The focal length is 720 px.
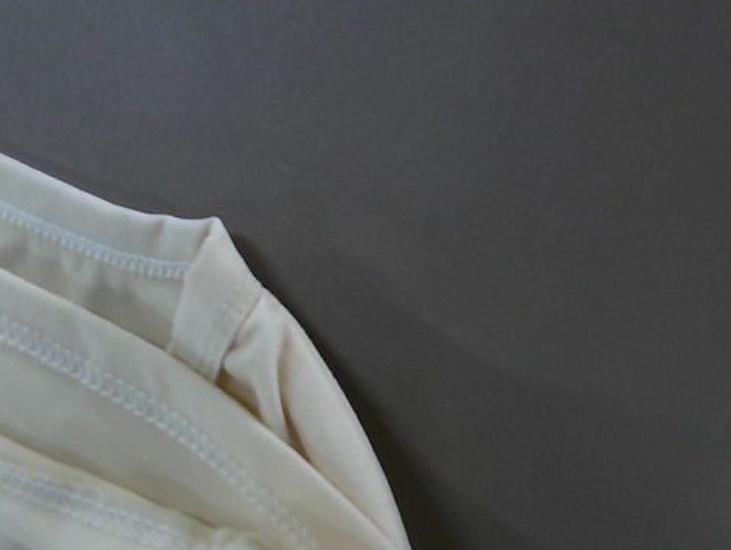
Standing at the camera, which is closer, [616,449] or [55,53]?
[616,449]

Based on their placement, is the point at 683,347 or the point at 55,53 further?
the point at 55,53

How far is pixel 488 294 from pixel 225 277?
6.6cm

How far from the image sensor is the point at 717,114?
169 mm

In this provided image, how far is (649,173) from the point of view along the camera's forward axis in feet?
0.564

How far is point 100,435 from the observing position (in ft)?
0.625

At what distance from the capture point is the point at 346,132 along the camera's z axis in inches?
7.21

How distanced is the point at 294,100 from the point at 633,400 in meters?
0.112

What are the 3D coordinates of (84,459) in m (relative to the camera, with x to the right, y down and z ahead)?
(-0.077, 0.050, 0.192)

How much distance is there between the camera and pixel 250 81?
0.187 meters

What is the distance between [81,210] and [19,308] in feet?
0.105

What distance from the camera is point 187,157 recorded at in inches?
7.49

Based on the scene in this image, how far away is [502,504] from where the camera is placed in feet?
0.586

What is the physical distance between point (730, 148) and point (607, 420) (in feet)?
0.227

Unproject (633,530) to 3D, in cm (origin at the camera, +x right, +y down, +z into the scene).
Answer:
(6.5, 6.2, 17.4)

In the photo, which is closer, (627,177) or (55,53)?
(627,177)

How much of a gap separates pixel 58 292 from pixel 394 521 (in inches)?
4.29

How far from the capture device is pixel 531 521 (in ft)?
0.583

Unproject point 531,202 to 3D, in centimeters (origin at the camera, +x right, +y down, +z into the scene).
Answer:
(4.0, -1.7, 17.6)

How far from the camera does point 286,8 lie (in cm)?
18.5
